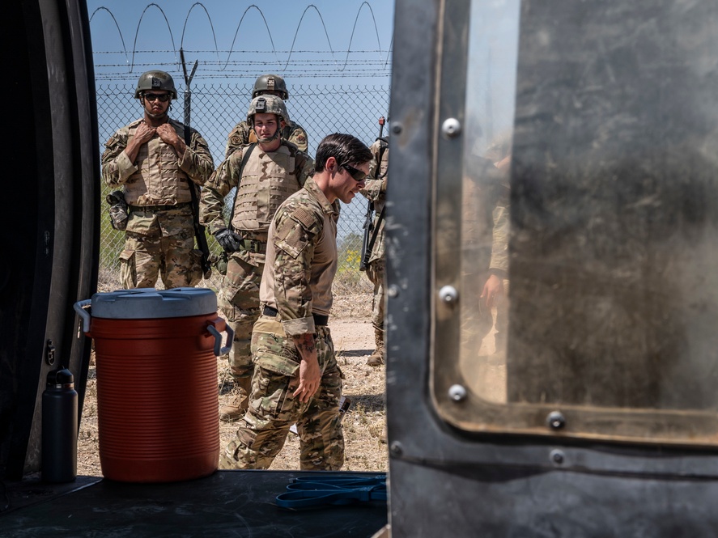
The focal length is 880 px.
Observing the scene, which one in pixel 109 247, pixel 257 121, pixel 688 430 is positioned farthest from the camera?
pixel 109 247

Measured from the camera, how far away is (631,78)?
3.40 ft

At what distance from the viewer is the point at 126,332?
2468 mm

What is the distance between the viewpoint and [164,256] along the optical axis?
7.26 m

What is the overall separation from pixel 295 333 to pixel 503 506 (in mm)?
2720

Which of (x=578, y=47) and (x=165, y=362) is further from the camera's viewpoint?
(x=165, y=362)

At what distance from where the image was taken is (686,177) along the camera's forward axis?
102 cm

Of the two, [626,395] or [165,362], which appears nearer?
[626,395]

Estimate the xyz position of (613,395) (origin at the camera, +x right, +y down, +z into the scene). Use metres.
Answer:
(0.30, 0.15, 1.04)

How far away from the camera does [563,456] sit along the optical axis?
41.4 inches

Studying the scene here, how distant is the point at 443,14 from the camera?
1083mm

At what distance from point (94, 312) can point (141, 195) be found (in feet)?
15.6

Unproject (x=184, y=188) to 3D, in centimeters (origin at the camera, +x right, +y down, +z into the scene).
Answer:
(-141, -66, 717)

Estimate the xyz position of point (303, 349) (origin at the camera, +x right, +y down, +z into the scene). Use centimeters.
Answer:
(-24, 35, 383)

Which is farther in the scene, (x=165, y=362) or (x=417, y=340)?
(x=165, y=362)

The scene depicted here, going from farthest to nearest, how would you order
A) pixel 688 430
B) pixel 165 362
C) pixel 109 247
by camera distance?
pixel 109 247 → pixel 165 362 → pixel 688 430

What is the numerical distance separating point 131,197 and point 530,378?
653cm

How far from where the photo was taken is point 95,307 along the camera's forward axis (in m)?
2.56

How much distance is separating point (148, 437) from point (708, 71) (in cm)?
191

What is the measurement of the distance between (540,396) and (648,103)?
14.6 inches

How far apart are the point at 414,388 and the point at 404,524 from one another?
172mm

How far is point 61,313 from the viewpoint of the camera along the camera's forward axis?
2746mm

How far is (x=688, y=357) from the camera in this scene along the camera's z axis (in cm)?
102
